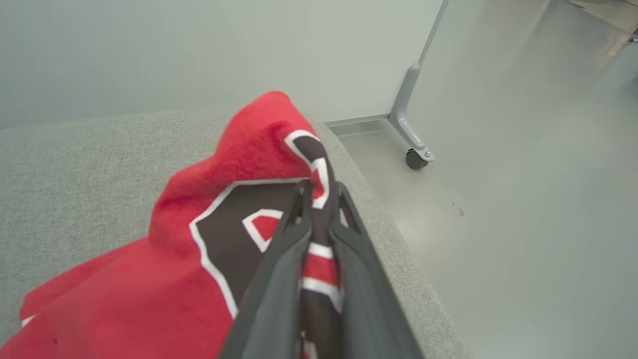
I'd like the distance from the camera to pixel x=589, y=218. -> 86.4 cm, roughly.
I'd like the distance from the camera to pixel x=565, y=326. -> 63.6 cm, roughly.
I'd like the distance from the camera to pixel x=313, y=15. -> 58.1 cm, roughly.
